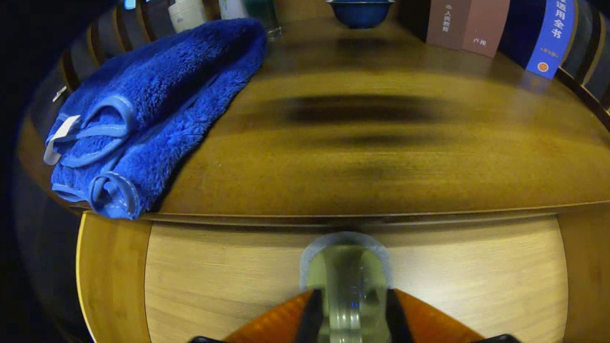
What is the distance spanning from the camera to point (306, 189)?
94mm

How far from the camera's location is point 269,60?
18.0cm

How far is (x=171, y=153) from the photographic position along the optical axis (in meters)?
0.11

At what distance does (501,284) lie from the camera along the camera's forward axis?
6.3 centimetres

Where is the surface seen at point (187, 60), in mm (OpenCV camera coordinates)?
(-68, -71, 103)

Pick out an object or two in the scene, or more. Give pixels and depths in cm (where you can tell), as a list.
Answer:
- folded blue towel (156, 109)
- tabletop (393, 156): 9.5 cm
- white pump bottle (185, 5)
- clear glass knob (350, 302)
- dark blue lidded bowl (360, 7)
- cabinet (106, 277)

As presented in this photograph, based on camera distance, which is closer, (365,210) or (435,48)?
(365,210)

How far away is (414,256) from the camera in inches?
3.23

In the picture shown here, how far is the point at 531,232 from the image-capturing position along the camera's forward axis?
7.0 cm

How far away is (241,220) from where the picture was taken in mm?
94

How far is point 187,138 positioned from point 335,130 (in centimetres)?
7.8

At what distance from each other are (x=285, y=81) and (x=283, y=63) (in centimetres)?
3.7

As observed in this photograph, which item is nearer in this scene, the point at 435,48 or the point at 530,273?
the point at 530,273

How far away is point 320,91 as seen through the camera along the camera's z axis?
0.13m

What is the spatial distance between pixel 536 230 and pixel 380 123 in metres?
0.10

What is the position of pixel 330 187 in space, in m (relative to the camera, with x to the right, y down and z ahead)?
(0.010, 0.007, 0.093)

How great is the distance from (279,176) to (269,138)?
0.03 m

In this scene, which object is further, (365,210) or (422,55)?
(422,55)
